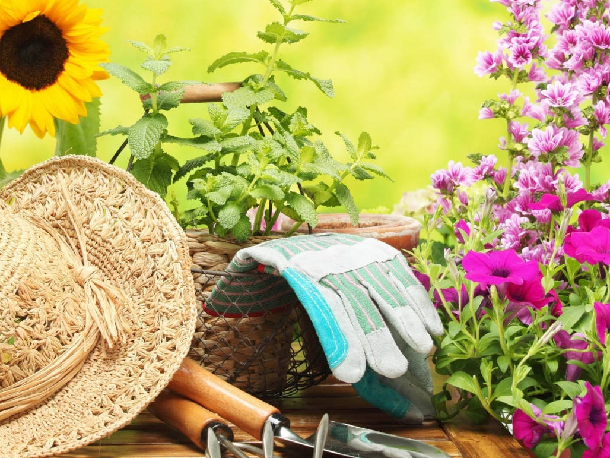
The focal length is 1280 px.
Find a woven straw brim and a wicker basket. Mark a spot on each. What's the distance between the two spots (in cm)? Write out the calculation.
Woven straw brim: pixel (135, 272), depth ≈ 133.6 cm
Wicker basket: pixel (251, 338), depth ≈ 135.6 cm
Difference in the image plane ≈ 14.1 cm
Depth difference = 135.6 − 133.6 = 2.0 cm
Total distance = √(difference in the image plane² + depth difference²) = √(14.1² + 2.0²) = 14.2 cm
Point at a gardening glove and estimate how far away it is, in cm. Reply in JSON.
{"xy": [349, 311], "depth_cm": 127.2}
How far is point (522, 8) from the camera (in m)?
1.507
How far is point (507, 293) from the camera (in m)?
1.262
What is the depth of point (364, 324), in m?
1.277
